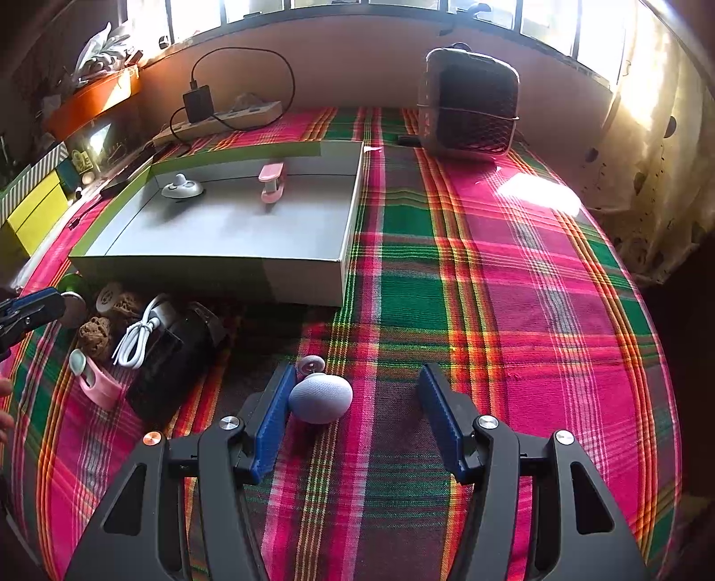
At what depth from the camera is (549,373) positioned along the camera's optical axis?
12.1 cm

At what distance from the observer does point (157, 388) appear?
0.098 meters

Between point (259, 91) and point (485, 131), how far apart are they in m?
0.436

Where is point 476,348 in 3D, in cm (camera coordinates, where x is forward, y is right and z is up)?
(13.2, 6.3, -2.6)

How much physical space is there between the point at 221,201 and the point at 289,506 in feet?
0.761

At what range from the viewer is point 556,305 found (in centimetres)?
14.9

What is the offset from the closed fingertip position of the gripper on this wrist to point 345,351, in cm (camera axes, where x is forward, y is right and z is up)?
(0.4, -0.6, 1.1)

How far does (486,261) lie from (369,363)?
0.350 feet

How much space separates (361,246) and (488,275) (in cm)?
8.6

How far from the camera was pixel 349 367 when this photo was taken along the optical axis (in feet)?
0.420

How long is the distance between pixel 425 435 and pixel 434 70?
0.304m

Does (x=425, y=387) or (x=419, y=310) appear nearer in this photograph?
(x=425, y=387)

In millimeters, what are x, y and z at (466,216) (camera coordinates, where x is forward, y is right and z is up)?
(201, 89, 67)

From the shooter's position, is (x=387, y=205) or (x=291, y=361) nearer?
(x=291, y=361)

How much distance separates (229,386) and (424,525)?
0.110 m

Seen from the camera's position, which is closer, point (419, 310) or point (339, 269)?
point (339, 269)

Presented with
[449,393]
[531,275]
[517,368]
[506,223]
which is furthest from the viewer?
[506,223]

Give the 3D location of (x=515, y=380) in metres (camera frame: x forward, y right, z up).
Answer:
(0.120, 0.083, -0.042)

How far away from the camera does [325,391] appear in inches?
3.90

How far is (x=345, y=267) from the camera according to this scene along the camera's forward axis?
138mm

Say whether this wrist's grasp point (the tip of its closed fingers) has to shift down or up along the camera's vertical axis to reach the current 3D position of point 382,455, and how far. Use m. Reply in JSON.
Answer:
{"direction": "down", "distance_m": 0.029}

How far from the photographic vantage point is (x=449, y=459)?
71mm

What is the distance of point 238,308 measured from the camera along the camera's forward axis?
0.484ft

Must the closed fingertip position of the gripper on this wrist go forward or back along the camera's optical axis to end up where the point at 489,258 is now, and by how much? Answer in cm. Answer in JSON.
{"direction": "forward", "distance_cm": 4.2}

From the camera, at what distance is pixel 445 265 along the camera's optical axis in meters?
0.166

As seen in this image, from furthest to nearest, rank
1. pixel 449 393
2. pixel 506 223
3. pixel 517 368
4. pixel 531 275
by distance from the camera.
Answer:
pixel 506 223
pixel 531 275
pixel 517 368
pixel 449 393

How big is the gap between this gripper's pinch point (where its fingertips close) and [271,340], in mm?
47
